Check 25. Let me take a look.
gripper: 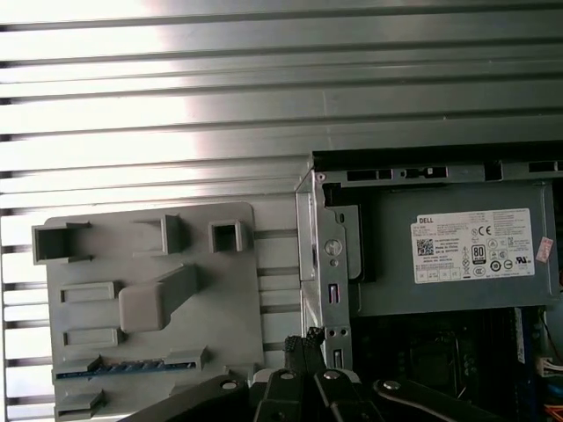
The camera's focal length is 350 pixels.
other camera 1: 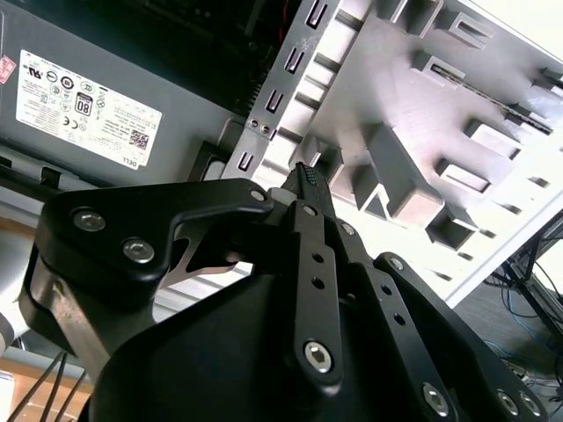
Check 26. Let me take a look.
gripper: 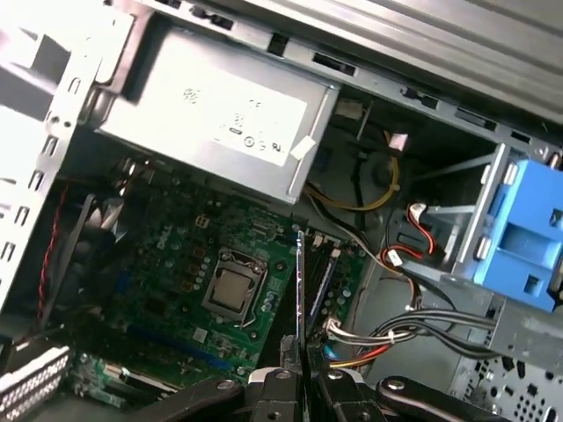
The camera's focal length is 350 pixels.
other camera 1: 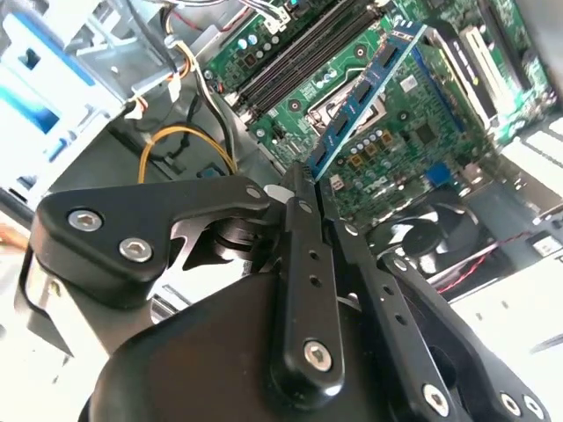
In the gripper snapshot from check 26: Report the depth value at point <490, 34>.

Around 20.6 centimetres

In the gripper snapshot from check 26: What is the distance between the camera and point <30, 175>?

Around 20.0 centimetres

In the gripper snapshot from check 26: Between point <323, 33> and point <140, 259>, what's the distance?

Around 27.4 centimetres

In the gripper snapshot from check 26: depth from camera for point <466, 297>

Around 30.7 centimetres

